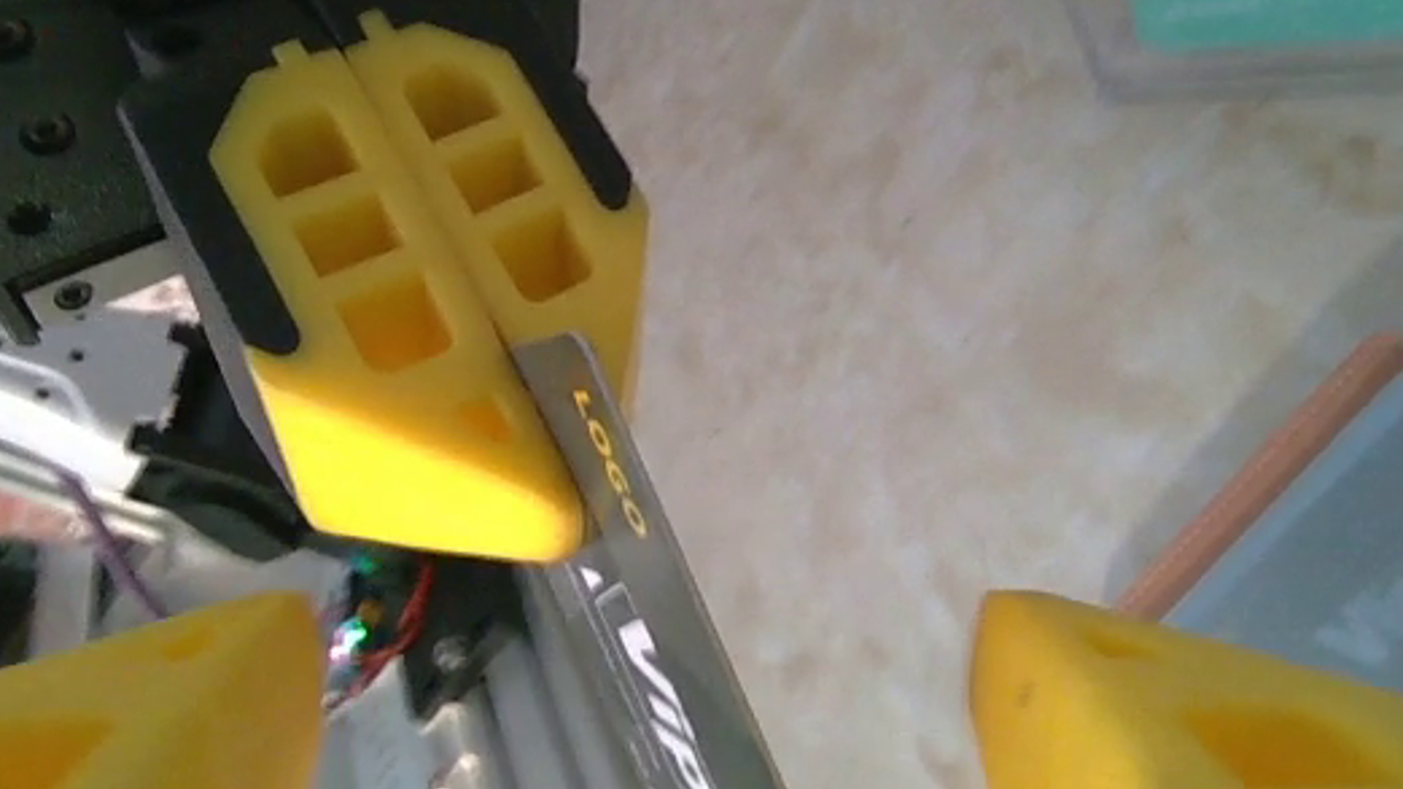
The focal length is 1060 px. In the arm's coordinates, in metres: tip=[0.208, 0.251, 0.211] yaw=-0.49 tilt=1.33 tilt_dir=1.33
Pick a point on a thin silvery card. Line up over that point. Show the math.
Thin silvery card: at (642, 644)
Going straight down, the gripper lands at: (725, 677)
Offset right in the image ≈ -0.017 m
Offset up in the image ≈ 0.010 m
Image right, in the arm's axes = (cos(yaw), sin(yaw)) = (cos(-0.49), sin(-0.49)) = (0.882, -0.471)
Image up, in the arm's axes = (-sin(yaw), cos(yaw)) = (0.471, 0.882)
Move = offset right × image right + offset up × image up = -0.017 × (0.882, -0.471) + 0.010 × (0.471, 0.882) = (-0.010, 0.017) m
Goal = tip + move = (0.208, 0.251) + (-0.010, 0.017) = (0.198, 0.268) m
Distance to move = √((-0.010)² + 0.017²) = 0.01972 m
Lined up before the move (within 0.02 m)? 0.01972 < 0.02, so yes
